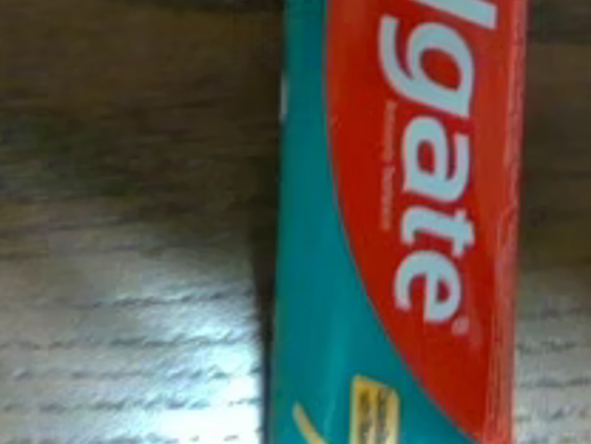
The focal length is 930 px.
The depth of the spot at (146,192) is 10 centimetres.
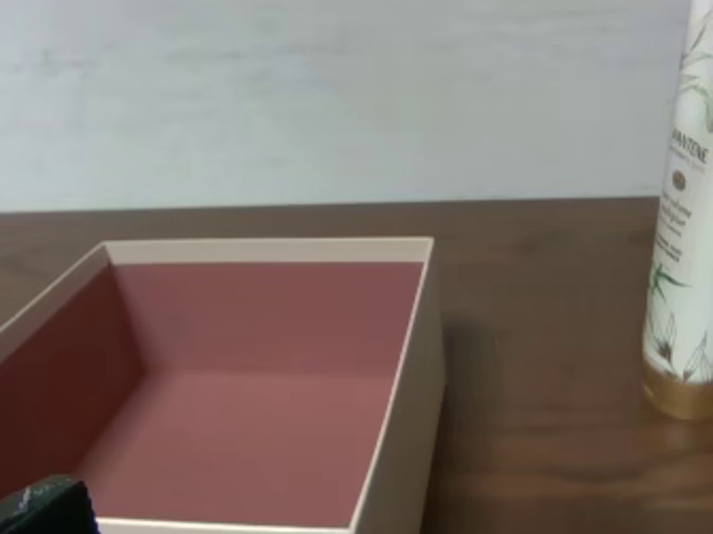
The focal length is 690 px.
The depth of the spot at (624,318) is 42 centimetres.
